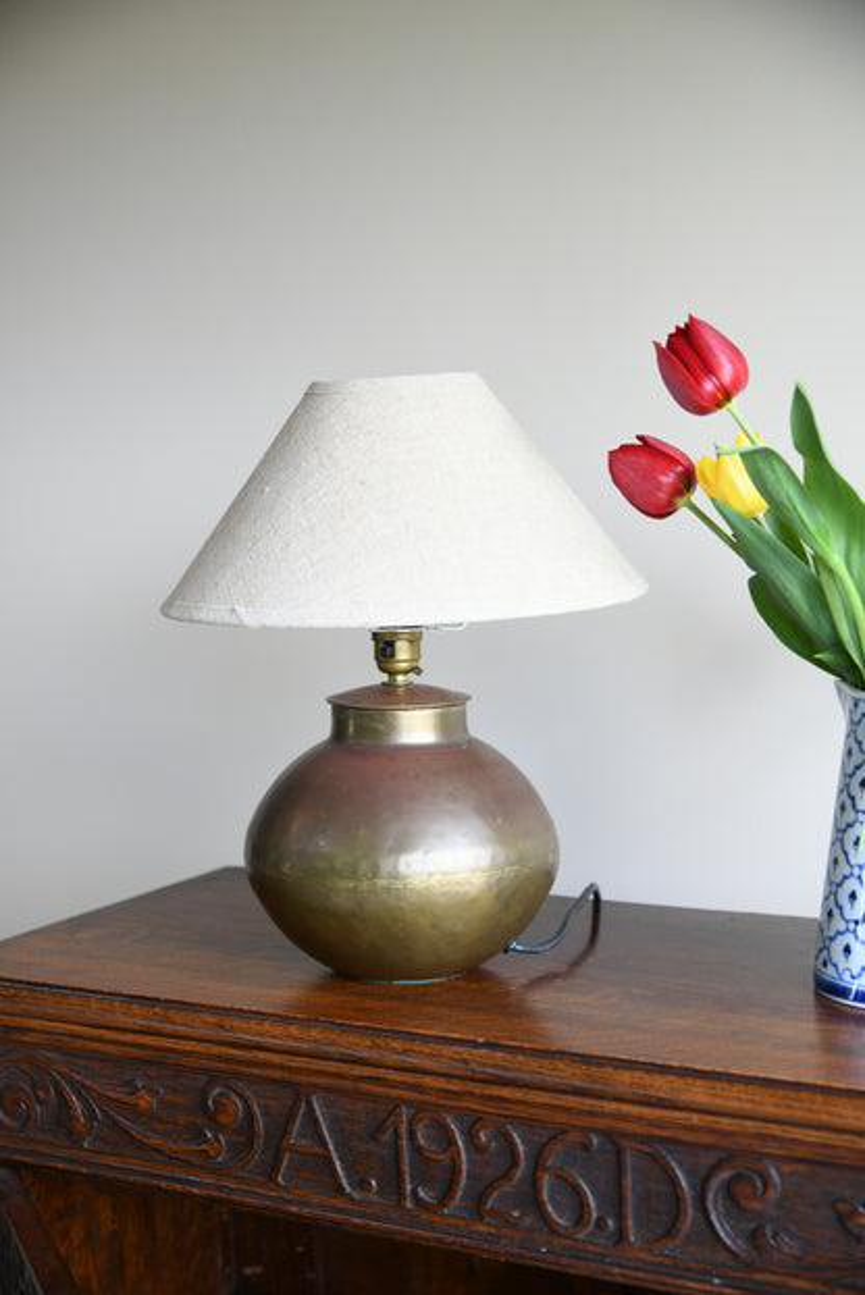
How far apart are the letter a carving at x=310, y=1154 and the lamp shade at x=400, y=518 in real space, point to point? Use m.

0.466

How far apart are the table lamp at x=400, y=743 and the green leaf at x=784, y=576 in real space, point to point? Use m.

0.317

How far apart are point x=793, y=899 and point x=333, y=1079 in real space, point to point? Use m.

0.554

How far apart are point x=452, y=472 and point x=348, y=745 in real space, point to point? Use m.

0.229

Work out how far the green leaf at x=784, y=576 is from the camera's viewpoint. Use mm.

1521

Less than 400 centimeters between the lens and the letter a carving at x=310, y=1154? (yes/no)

Yes.

